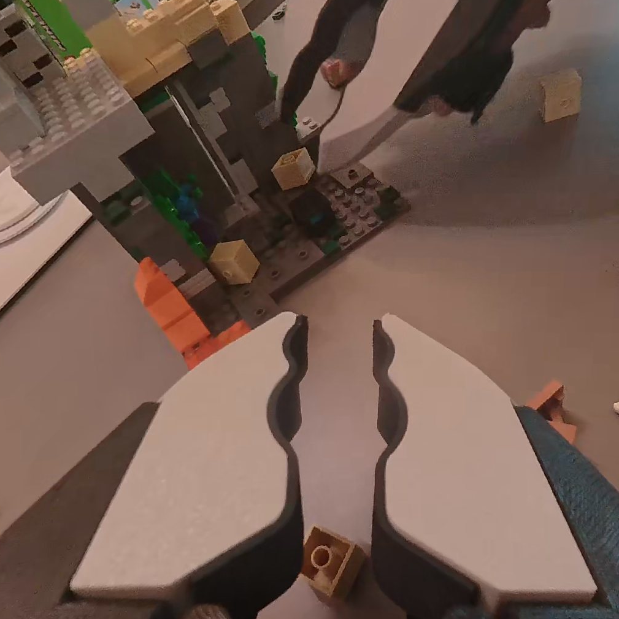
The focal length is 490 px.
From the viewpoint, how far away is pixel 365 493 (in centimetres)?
16.1

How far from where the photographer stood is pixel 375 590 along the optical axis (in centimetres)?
14.1

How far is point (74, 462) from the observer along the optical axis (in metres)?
0.221

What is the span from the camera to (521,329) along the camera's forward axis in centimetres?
17.8

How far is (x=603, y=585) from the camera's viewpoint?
58mm

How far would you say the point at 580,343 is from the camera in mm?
166

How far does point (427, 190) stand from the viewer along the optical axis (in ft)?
0.809

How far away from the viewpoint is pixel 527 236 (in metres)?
0.205
